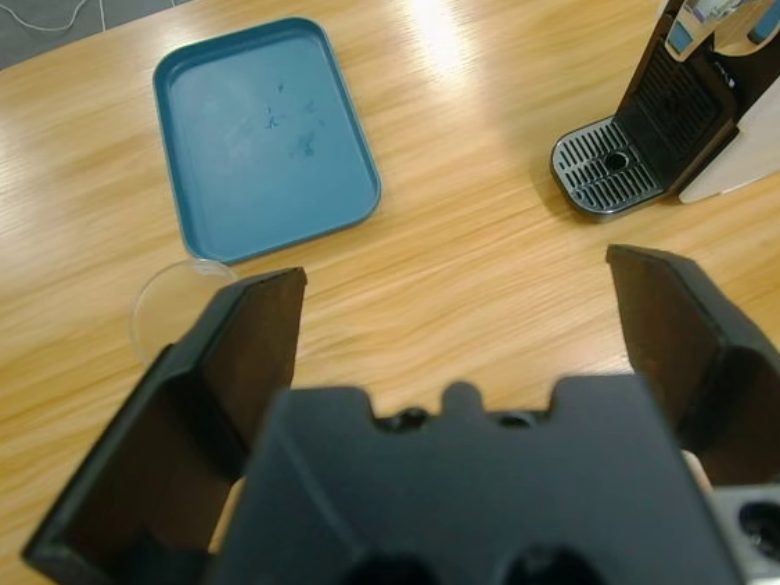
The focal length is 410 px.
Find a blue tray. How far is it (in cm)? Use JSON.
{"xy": [272, 168], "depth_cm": 36.9}
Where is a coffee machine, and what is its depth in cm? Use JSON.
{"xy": [759, 72], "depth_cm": 22.6}
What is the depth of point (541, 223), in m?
0.356
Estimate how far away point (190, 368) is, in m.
0.072
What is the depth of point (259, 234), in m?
0.351
